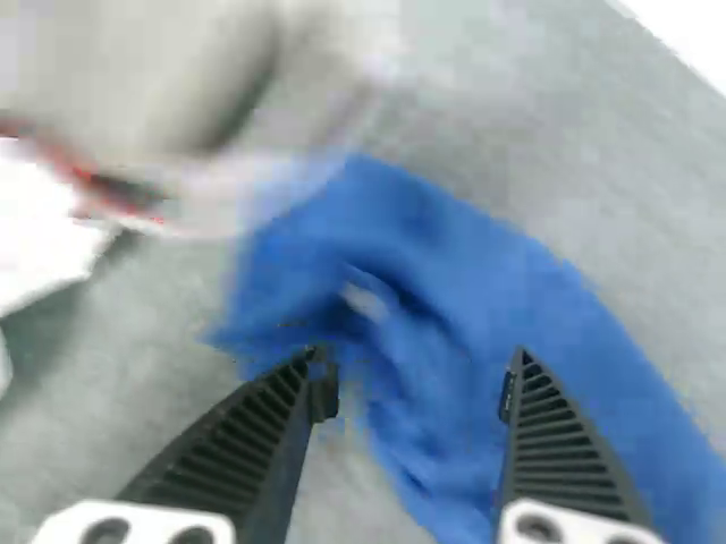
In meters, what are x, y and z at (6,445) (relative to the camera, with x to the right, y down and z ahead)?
(-0.164, 0.077, 0.227)

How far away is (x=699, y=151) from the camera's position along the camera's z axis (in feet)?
0.921

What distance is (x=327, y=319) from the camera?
0.248 m

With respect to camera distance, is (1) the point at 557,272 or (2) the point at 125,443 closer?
(2) the point at 125,443

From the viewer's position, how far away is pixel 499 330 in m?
0.251

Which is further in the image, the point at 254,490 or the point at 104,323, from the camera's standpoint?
the point at 104,323

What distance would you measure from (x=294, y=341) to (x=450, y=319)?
7.6cm

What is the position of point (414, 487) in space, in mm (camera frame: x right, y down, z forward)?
(19, 99, 236)

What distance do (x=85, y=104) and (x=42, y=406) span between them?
0.137 m

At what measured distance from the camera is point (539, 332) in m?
0.254

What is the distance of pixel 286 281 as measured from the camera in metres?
0.244

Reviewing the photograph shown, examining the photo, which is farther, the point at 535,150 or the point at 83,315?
the point at 535,150

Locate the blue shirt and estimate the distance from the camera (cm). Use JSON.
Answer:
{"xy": [454, 307], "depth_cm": 24.8}

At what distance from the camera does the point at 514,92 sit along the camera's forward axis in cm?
27.7

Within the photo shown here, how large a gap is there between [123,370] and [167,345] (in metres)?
0.022

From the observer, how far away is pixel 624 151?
27.7 cm

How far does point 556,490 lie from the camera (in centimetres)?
8.2

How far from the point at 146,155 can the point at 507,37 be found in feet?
0.653
